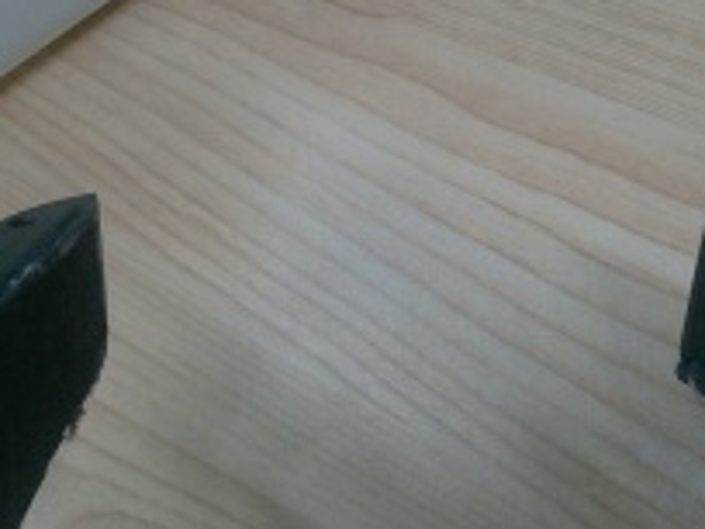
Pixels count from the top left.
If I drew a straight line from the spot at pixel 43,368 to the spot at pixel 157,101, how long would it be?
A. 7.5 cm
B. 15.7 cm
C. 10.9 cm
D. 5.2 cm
C
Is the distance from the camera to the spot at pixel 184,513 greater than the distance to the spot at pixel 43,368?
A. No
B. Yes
B
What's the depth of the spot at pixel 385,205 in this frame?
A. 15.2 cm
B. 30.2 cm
A
